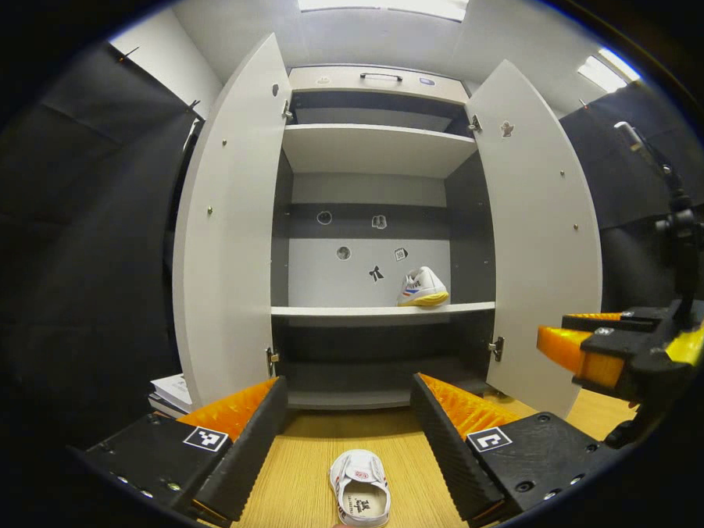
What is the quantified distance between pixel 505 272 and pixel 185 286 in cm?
49.4

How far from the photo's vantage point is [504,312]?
0.406 m

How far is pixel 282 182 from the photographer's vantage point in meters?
0.550

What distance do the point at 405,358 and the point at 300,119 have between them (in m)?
0.847

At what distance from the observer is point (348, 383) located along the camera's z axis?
0.487 metres

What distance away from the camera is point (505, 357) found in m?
0.374

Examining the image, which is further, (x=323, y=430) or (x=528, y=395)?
(x=323, y=430)

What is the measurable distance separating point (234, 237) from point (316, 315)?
0.701ft

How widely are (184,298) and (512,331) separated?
48.5 centimetres

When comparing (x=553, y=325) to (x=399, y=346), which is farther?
(x=399, y=346)

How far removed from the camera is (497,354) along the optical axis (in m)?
0.396

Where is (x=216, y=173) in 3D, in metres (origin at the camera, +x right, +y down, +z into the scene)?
(-0.143, -0.110, 0.221)

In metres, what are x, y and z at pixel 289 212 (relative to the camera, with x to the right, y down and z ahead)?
(-0.182, -0.170, 0.697)

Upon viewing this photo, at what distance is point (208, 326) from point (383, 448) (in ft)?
1.386

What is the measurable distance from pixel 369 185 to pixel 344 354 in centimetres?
56.4

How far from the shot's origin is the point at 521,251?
1.193ft

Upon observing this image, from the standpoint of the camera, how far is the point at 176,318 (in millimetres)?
168

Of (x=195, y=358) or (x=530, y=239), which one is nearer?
(x=195, y=358)

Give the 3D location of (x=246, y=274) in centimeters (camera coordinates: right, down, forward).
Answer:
(-14.6, 1.6, 32.4)

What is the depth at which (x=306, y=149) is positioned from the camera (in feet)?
1.858

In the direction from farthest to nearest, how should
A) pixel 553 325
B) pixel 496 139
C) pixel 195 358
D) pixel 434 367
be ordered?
1. pixel 434 367
2. pixel 496 139
3. pixel 553 325
4. pixel 195 358

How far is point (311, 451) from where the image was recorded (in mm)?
348

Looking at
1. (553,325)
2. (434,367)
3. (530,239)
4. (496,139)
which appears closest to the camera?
(553,325)
